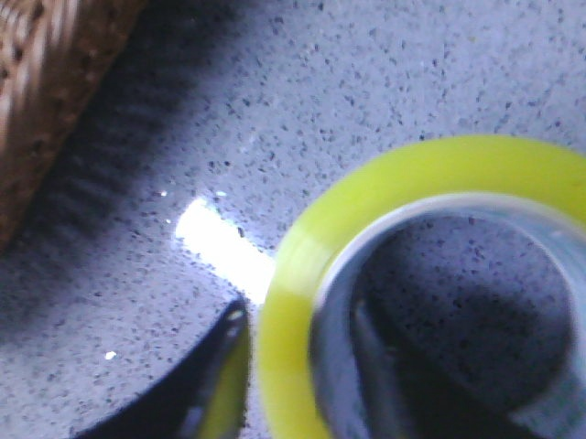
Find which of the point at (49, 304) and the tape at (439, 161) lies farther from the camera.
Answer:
The point at (49, 304).
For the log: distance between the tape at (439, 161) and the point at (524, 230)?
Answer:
4.3 centimeters.
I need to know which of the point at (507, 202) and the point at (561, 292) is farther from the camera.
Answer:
The point at (561, 292).
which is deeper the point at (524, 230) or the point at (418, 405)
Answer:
The point at (524, 230).
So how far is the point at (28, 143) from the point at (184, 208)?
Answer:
6.3 centimeters.
